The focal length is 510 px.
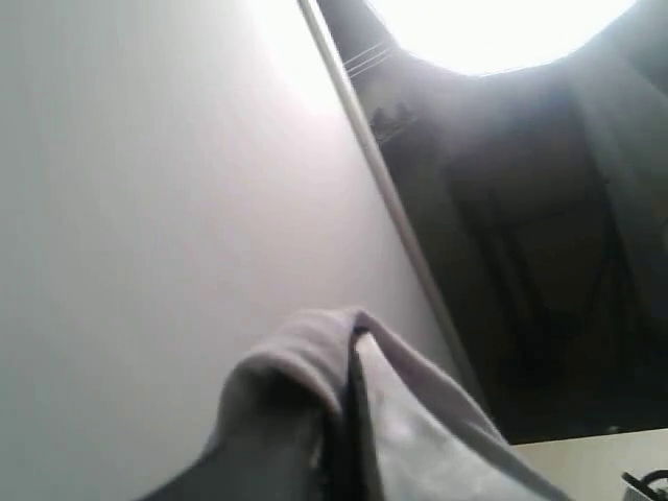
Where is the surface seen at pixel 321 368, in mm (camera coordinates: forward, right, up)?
(95, -2, -26)

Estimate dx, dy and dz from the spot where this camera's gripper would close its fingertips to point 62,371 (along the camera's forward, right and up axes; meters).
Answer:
(0.400, -0.272, -0.112)

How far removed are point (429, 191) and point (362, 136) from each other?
1266 millimetres

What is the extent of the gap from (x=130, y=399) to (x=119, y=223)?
207mm

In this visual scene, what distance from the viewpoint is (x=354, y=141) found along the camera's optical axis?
1.418m

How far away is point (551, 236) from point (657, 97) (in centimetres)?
75.2

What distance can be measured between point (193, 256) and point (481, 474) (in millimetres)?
700

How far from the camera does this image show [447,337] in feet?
5.222

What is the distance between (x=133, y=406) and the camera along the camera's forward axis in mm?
577

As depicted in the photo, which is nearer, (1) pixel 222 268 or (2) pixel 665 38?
(1) pixel 222 268

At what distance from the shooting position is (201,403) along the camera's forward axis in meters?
0.665

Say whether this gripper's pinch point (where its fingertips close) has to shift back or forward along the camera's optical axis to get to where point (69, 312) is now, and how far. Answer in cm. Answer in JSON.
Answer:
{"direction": "forward", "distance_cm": 42.4}

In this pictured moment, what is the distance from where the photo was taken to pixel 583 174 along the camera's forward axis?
7.682ft

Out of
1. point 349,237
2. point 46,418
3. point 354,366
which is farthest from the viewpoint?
point 349,237

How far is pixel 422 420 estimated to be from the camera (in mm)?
78

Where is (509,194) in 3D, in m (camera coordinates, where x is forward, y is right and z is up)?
(2.506, 0.863, 0.159)

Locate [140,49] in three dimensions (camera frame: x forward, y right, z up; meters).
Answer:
(0.762, -0.282, 0.262)

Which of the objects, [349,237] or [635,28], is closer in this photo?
[349,237]

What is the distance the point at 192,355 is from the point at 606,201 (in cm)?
218.8

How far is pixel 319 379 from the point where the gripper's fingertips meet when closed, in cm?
3.0

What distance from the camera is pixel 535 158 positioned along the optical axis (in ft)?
7.923

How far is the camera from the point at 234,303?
77.7cm

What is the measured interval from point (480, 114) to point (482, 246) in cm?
66.0

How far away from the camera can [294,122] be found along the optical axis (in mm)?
1129

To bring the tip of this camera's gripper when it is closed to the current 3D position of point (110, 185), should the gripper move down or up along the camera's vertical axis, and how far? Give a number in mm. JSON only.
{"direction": "up", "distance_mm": 84}

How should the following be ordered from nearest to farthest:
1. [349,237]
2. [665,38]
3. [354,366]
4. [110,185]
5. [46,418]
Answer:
[354,366], [46,418], [110,185], [349,237], [665,38]
